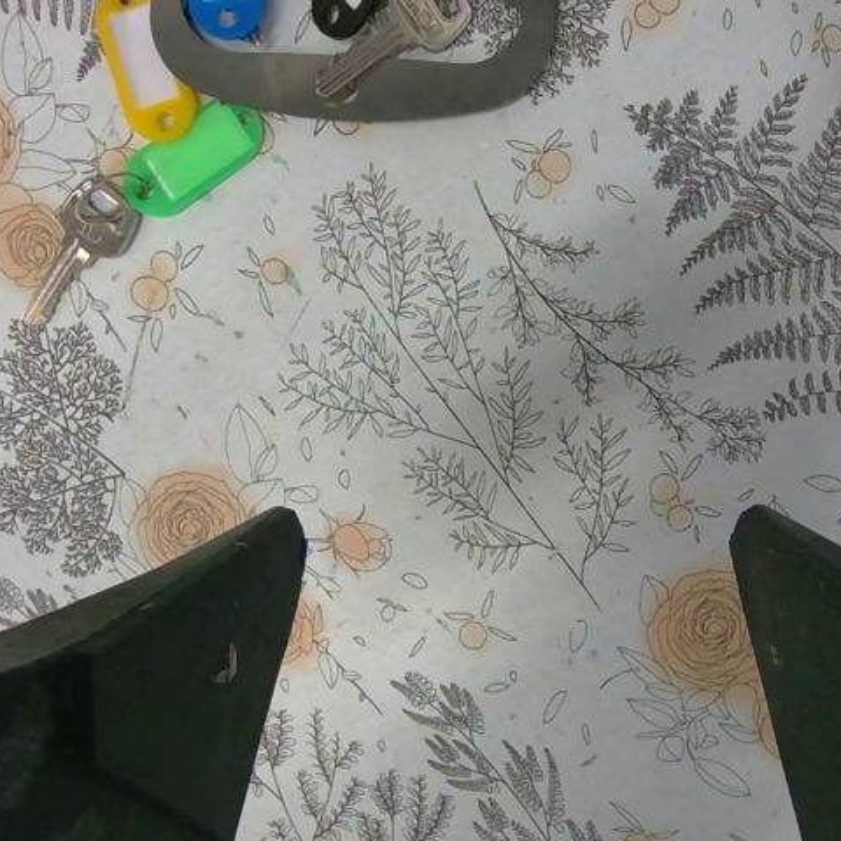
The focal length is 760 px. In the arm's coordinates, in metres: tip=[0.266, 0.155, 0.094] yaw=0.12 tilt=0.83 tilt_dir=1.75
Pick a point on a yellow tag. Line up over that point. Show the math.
Yellow tag: at (148, 79)
Going straight down, the gripper lands at: (536, 473)
Error right in the image ≈ -0.120 m
Error up in the image ≈ 0.122 m
Image right, in the arm's axes = (cos(yaw), sin(yaw)) = (cos(0.12), sin(0.12)) = (0.993, 0.120)
Image up, in the arm's axes = (-sin(yaw), cos(yaw)) = (-0.120, 0.993)
Move = error right × image right + error up × image up = -0.120 × (0.993, 0.120) + 0.122 × (-0.120, 0.993) = (-0.134, 0.107) m
New position = tip + move = (0.266, 0.155) + (-0.134, 0.107) = (0.132, 0.262) m
Length of the move = √((-0.134)² + 0.107²) = 0.171 m
Lined up already (within 0.02 m)? 0.171 ≥ 0.02, so no
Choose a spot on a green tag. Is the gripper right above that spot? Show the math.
Green tag: at (191, 158)
Going straight down, the gripper lands at: (536, 473)
Error right in the image ≈ -0.108 m
Error up in the image ≈ 0.099 m
Image right, in the arm's axes = (cos(yaw), sin(yaw)) = (cos(0.12), sin(0.12)) = (0.993, 0.120)
Image up, in the arm's axes = (-sin(yaw), cos(yaw)) = (-0.120, 0.993)
Move = error right × image right + error up × image up = -0.108 × (0.993, 0.120) + 0.099 × (-0.120, 0.993) = (-0.119, 0.085) m
New position = tip + move = (0.266, 0.155) + (-0.119, 0.085) = (0.147, 0.240) m
Length of the move = √((-0.119)² + 0.085²) = 0.146 m
Lined up (within 0.02 m)? 0.146 ≥ 0.02, so no
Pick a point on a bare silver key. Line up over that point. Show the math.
Bare silver key: at (77, 237)
Going straight down, the gripper lands at: (536, 473)
Error right in the image ≈ -0.147 m
Error up in the image ≈ 0.075 m
Image right, in the arm's axes = (cos(yaw), sin(yaw)) = (cos(0.12), sin(0.12)) = (0.993, 0.120)
Image up, in the arm's axes = (-sin(yaw), cos(yaw)) = (-0.120, 0.993)
Move = error right × image right + error up × image up = -0.147 × (0.993, 0.120) + 0.075 × (-0.120, 0.993) = (-0.155, 0.057) m
New position = tip + move = (0.266, 0.155) + (-0.155, 0.057) = (0.111, 0.212) m
Length of the move = √((-0.155)² + 0.057²) = 0.165 m
Lined up already (within 0.02 m)? 0.165 ≥ 0.02, so no
